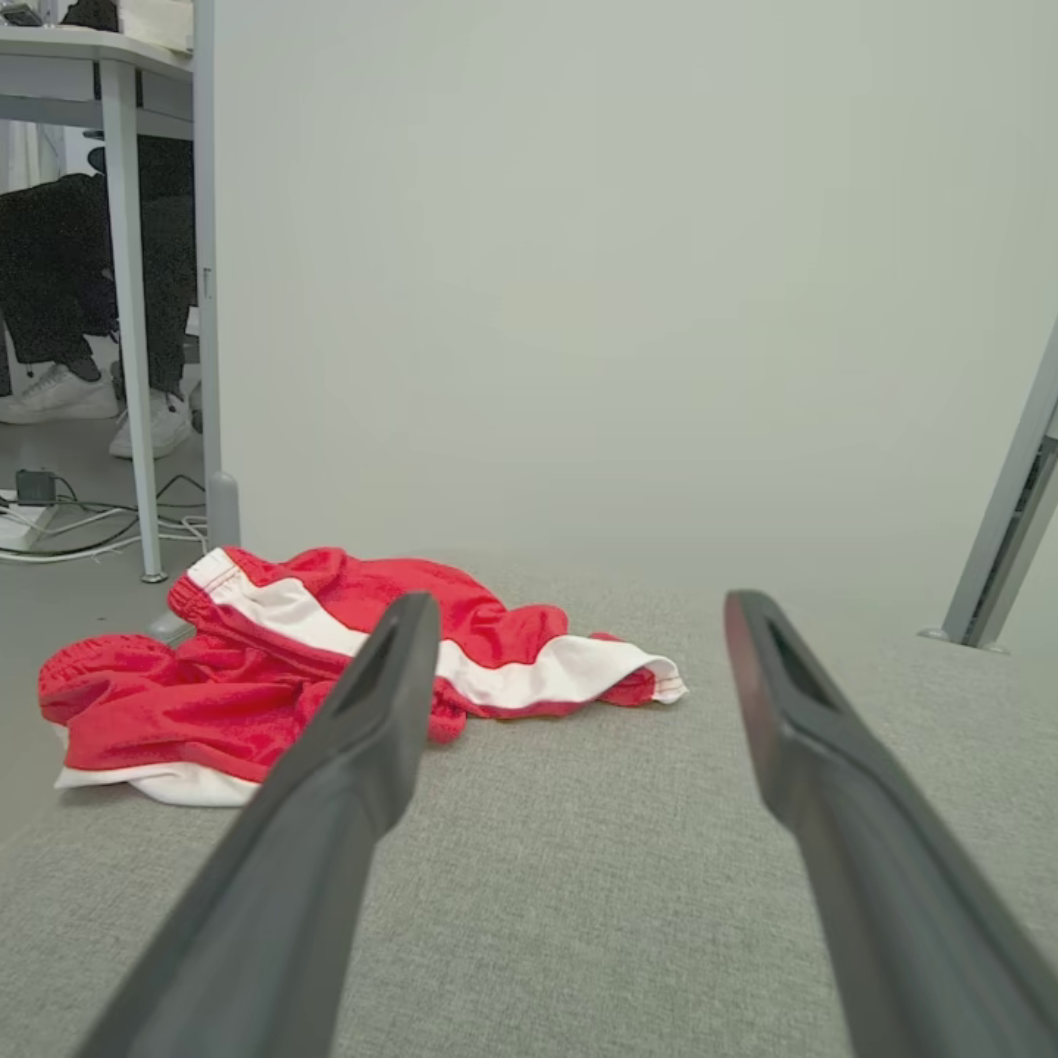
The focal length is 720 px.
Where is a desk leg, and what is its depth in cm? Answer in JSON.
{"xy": [116, 75], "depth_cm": 96.2}
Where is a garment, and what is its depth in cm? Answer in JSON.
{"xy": [181, 717], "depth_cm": 30.6}
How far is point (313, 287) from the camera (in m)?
0.88
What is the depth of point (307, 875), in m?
0.06
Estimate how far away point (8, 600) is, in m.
1.07
